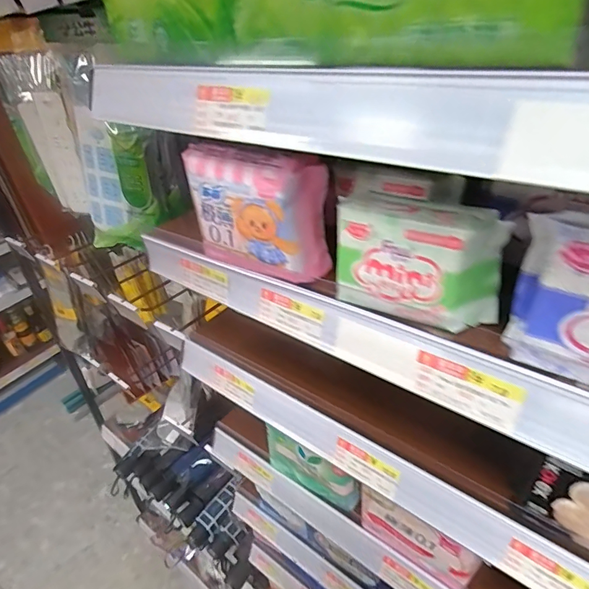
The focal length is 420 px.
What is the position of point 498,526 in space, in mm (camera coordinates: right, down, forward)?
(155, 177, 322)

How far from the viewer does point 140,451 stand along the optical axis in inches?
45.26

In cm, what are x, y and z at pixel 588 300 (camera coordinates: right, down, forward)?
(14.3, 0.3, 20.5)

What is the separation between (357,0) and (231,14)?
8.4 cm

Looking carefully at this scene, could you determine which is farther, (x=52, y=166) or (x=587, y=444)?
(x=52, y=166)

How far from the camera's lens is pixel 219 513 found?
3.227ft

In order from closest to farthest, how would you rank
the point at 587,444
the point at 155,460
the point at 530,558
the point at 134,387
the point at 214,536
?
the point at 587,444 → the point at 530,558 → the point at 214,536 → the point at 155,460 → the point at 134,387

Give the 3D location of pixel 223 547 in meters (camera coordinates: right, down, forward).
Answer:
(-0.159, 0.563, 0.940)

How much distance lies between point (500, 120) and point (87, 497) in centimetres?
218.9

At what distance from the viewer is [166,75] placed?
0.290 metres

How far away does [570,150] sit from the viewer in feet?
0.523

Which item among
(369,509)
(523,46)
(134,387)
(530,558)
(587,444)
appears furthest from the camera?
(134,387)

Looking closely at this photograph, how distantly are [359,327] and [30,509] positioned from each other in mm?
2181

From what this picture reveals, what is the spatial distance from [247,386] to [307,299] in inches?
7.23

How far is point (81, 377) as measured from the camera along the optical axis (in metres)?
1.335

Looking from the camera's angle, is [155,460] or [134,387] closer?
[155,460]

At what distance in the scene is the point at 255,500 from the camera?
0.713 meters

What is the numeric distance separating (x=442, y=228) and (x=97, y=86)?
291mm

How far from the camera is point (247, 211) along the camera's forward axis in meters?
0.299

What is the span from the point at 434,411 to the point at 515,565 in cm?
13.4

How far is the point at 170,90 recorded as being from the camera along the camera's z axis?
0.290 meters

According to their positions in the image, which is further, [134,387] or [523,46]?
[134,387]

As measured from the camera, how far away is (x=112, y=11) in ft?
1.009
